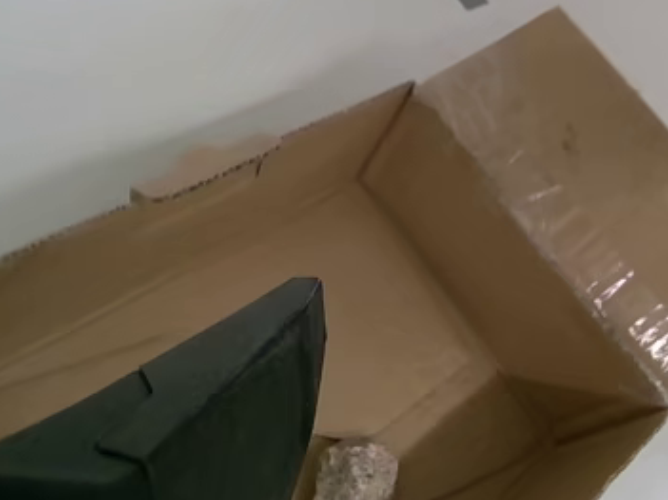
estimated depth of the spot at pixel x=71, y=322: 14.9 inches.
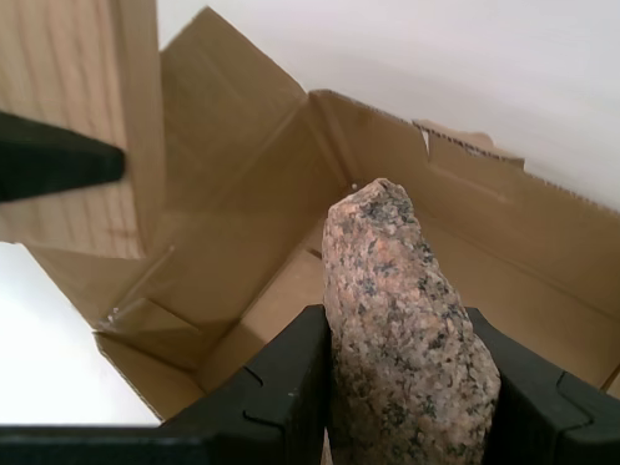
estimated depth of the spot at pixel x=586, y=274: 10.6 inches.
